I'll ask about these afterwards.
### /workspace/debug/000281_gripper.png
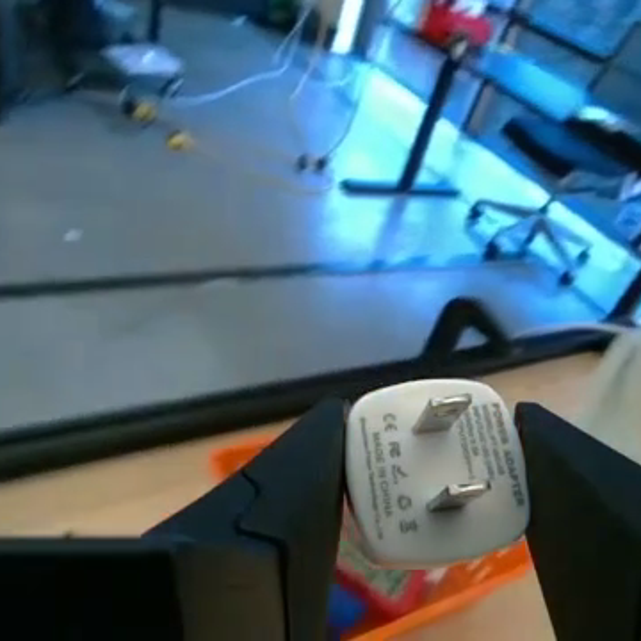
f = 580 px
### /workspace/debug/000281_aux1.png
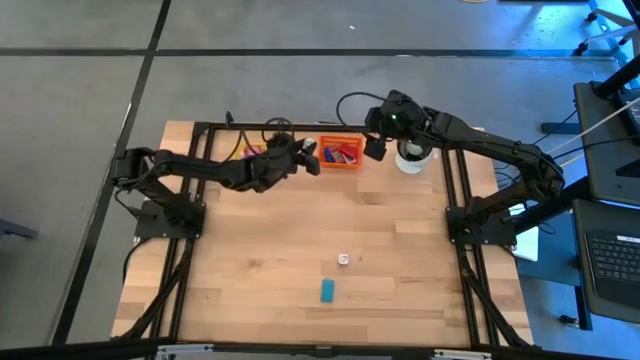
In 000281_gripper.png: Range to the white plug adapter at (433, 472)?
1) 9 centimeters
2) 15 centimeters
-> 1)
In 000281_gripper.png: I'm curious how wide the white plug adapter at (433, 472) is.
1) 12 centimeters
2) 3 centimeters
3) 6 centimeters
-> 2)
